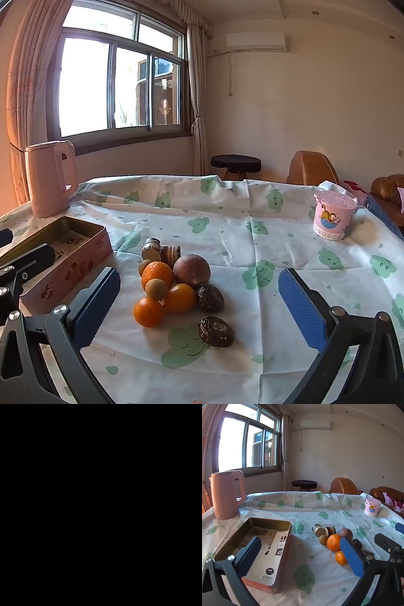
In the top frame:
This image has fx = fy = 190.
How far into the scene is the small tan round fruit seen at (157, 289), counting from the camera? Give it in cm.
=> 18.7 cm
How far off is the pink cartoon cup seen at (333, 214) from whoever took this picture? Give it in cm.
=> 32.1 cm
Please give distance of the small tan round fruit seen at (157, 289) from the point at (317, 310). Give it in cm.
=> 16.8 cm
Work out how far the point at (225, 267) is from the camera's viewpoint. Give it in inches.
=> 11.0 in
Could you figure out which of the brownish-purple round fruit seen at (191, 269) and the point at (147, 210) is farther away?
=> The point at (147, 210)
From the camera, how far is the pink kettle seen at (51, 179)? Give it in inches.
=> 16.5 in
